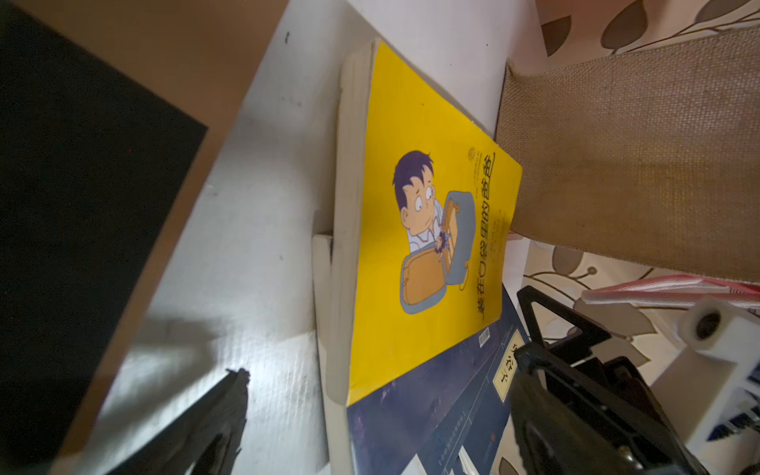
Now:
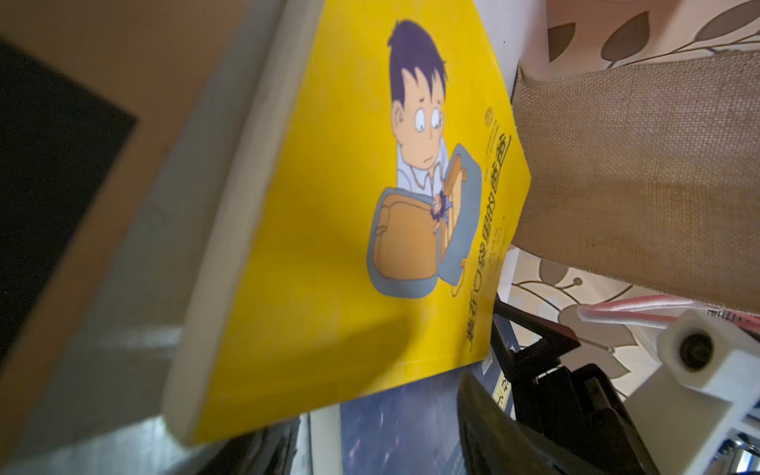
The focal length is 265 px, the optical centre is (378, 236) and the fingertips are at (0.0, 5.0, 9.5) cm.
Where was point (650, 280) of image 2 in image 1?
[636, 254]
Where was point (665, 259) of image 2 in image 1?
[649, 234]
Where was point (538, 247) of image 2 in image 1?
[533, 231]
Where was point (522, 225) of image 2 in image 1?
[518, 211]
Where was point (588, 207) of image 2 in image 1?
[578, 190]
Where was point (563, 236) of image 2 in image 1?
[555, 218]
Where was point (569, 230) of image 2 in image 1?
[561, 212]
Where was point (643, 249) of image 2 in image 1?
[629, 227]
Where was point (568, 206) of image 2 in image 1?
[559, 190]
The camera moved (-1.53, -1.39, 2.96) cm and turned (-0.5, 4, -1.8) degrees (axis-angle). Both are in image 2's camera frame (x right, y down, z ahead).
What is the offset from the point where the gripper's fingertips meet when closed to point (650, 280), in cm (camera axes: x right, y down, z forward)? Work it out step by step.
In image 1: (636, 254)
Lens distortion: small
With the camera's turn undone = (636, 254) rotated by (0.5, -4, 1.8) degrees = (601, 258)
Parallax in x = 601 - 650 = -49 px
Pixels from centre = 601 - 378 = 223 px
Depth = (focal length · move right - pixels from centre · move ahead) / parallax = (265 · (-1.53) - 223 · 2.96) / (-49) = (-405.45 - 660.08) / (-49) = -1065.53 / (-49) = 21.7 cm
Right of the camera ≈ 22.3 cm
Down from the camera ≈ 3.3 cm
From the fingertips = (right, down, depth) - fingertips = (22.3, 3.3, 21.7) - (0.0, 5.0, 9.5) = (22.3, -1.7, 12.2) cm
Between the fingers? no
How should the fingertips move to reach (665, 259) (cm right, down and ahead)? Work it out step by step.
In image 1: (649, 234)
Lens distortion: small
With the camera's turn undone = (649, 234) rotated by (0.5, -4, 1.8) degrees = (614, 240)
Parallax in x = 614 - 665 = -51 px
Pixels from centre = 614 - 378 = 236 px
Depth = (focal length · move right - pixels from centre · move ahead) / parallax = (265 · (-1.53) - 236 · 2.96) / (-51) = (-405.45 - 698.56) / (-51) = -1104.01 / (-51) = 21.6 cm
Right of the camera ≈ 23.4 cm
Down from the camera ≈ 1.7 cm
From the fingertips = (right, down, depth) - fingertips = (23.4, 1.7, 21.6) - (0.0, 5.0, 9.5) = (23.4, -3.3, 12.1) cm
Between the fingers? no
